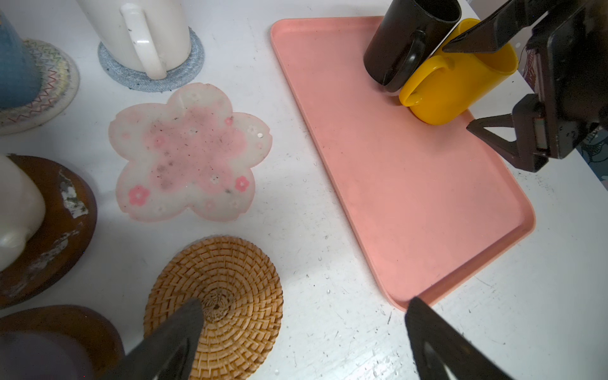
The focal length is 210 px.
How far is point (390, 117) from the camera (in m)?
0.305
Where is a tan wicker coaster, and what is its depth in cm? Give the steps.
Position in the image: (230, 296)
Opposite edges: (169, 261), (268, 354)
Apparent size = √((268 - 169)² + (354 - 261)²) = 136 px
Real size ≈ 10.8 cm
Depth = focal length · real size / apparent size = 210 · 10.8 / 136 = 16.7 cm
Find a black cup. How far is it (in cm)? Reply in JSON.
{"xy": [401, 43], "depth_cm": 26.9}
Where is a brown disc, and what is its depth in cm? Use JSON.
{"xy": [66, 223], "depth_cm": 16.6}
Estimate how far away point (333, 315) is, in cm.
20.0
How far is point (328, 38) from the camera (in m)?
0.331
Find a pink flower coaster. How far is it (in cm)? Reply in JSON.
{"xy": [191, 154], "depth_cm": 21.8}
